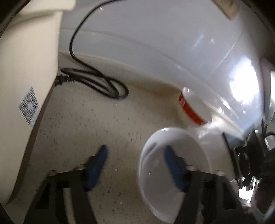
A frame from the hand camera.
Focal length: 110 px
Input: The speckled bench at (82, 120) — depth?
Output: About 14.2 cm.
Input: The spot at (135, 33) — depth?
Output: About 16.0 cm.
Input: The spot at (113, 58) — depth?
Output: About 20.0 cm.
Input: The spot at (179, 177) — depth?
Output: About 7.1 cm.
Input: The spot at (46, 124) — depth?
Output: About 11.2 cm.
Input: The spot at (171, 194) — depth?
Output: About 12.2 cm.
